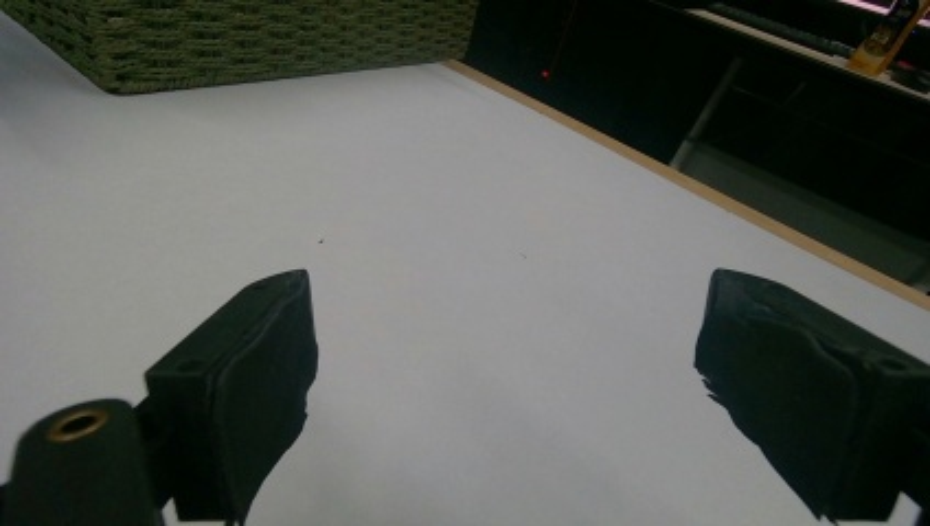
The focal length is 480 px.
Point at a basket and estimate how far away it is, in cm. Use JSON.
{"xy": [145, 47], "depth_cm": 29.7}
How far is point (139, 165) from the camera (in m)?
0.249
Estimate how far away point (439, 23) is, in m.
0.490
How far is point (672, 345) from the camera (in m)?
0.252
